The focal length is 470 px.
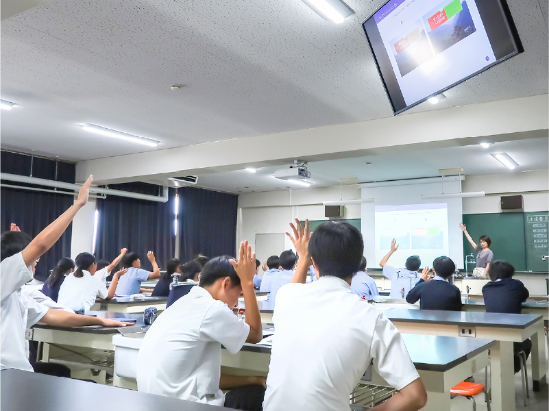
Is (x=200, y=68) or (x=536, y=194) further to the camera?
(x=536, y=194)

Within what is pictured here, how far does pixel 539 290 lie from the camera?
28.2ft

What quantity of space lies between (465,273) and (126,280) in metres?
6.10

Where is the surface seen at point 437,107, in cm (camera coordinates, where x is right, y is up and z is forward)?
(177, 106, 512)

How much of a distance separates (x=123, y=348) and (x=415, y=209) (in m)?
7.98

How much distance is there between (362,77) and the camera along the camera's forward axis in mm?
4297

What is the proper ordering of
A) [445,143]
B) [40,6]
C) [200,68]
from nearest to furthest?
[40,6], [200,68], [445,143]

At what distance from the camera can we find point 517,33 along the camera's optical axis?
1967 millimetres

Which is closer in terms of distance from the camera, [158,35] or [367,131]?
[158,35]

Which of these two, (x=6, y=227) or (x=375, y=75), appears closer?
(x=375, y=75)

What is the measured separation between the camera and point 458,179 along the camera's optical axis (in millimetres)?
8930

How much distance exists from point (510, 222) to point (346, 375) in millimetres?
8680

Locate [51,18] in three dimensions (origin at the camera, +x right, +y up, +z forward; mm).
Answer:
(-1569, 1316, 3320)

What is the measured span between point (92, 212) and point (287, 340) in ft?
26.7

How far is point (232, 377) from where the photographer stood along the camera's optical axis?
2.25 meters

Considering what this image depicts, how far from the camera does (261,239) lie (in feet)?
38.8

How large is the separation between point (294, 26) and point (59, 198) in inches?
242

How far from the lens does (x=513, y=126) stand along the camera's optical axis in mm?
4789

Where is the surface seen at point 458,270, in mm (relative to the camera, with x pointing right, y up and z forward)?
(3445, -1210, 8836)

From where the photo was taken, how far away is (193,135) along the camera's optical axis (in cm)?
634

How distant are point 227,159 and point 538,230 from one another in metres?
5.95

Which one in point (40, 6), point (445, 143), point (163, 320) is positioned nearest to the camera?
point (163, 320)

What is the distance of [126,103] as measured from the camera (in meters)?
5.10
